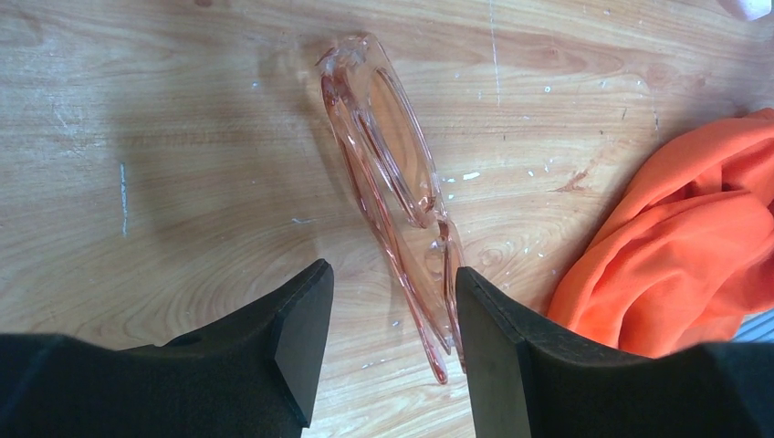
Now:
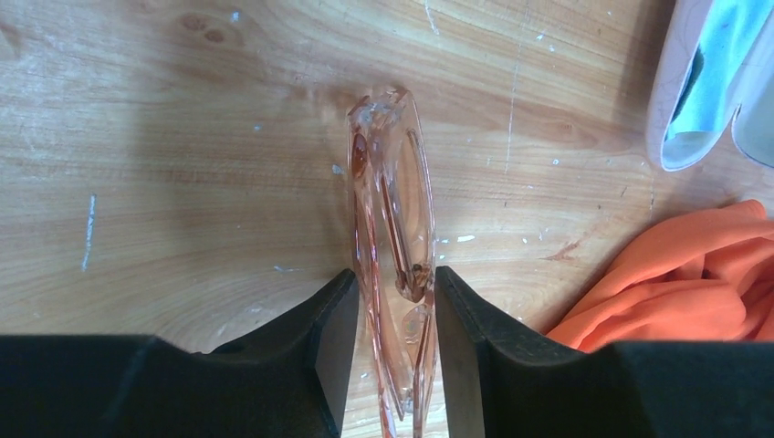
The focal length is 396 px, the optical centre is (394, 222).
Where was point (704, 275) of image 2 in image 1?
[723, 188]
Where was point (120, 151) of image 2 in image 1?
[138, 120]
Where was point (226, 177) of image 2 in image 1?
[235, 135]
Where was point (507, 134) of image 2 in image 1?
[494, 66]
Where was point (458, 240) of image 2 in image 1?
[464, 178]
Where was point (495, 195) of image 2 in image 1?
[492, 129]
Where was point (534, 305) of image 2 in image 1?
[552, 240]
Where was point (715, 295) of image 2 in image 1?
[737, 205]
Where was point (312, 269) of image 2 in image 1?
[328, 218]
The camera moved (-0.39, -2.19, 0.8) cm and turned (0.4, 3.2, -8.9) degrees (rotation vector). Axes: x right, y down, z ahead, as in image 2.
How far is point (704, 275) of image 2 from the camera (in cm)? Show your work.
Match in image 1: (723, 188)
Lens distortion: small
With the camera's turn undone = (723, 188) rotated by (-0.4, -3.2, 8.9) degrees = (688, 240)
Disparity in y = 240 − 275 = -35 px
Pixels from centre = 240 − 222 = 18 px
Depth = (focal length × move down − pixels from centre × move ahead) ÷ disparity = (396 × (-2.19) − 18 × 0.8) ÷ (-35) = (-867.24 − 14.4) ÷ (-35) = -881.64 ÷ (-35) = 25.2 cm
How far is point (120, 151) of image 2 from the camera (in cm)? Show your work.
Match in image 1: (138, 120)
Lens distortion: small
With the camera's turn undone = (138, 120) rotated by (-0.4, -3.2, 8.9) degrees = (126, 78)
Disparity in y = 78 − 151 = -73 px
Pixels from centre = 78 − 222 = -144 px
Depth = (focal length × move down − pixels from centre × move ahead) ÷ disparity = (396 × (-2.19) − (-144) × 0.8) ÷ (-73) = (-867.24 − (-115.2)) ÷ (-73) = -752.04 ÷ (-73) = 10.3 cm
